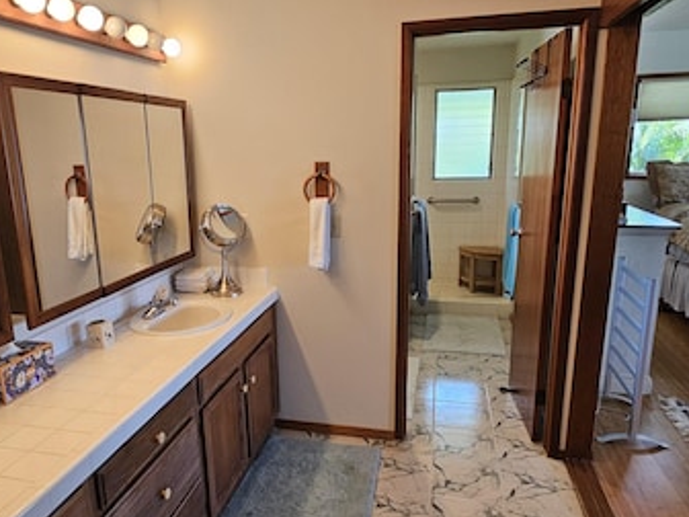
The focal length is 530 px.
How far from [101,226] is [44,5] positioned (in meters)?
0.74

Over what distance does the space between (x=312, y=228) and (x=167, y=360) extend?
3.21ft

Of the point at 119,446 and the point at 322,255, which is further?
the point at 322,255

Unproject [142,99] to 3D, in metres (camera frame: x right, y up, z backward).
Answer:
(-0.84, 0.65, -2.14)

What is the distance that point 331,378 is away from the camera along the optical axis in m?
2.71

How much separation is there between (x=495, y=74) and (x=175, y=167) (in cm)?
386

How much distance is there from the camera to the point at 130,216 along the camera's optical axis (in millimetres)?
2108

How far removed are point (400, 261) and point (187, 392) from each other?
1.19m

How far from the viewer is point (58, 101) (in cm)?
170

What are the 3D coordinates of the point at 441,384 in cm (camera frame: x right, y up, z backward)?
(59, -79, -337)

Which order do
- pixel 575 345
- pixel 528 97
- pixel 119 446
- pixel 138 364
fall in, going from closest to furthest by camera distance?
pixel 119 446 < pixel 138 364 < pixel 575 345 < pixel 528 97

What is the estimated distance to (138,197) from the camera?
7.07 feet

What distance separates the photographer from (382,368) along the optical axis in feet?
8.72

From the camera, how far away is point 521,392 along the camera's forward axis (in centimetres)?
300

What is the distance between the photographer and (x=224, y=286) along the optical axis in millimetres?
2470

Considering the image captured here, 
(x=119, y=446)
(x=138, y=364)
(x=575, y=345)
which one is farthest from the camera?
(x=575, y=345)

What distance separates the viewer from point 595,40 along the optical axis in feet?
7.05

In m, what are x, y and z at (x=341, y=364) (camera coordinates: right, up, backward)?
(-0.03, -0.54, -2.68)

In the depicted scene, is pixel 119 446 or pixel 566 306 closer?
pixel 119 446

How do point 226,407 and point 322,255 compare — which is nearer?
point 226,407

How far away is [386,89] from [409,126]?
18 cm

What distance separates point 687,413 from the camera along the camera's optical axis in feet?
9.74

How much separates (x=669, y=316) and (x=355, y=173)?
11.4 feet
